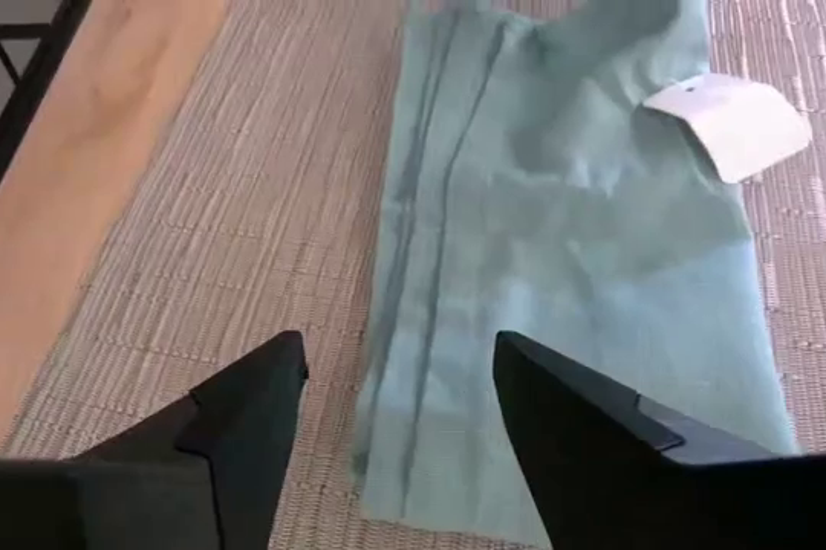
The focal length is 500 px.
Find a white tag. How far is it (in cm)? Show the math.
Pixel: (750, 127)
Endpoints: (691, 79), (777, 161)
Size in pixels = sqrt((777 - 691)**2 + (161 - 79)**2) = 119 px
True size ~ 4.3 cm
Depth = focal length * true size / size in pixels = 500 * 4.3 / 119 = 18.1 cm
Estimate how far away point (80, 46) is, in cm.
28.2
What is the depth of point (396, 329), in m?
0.182
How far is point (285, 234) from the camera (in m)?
0.209
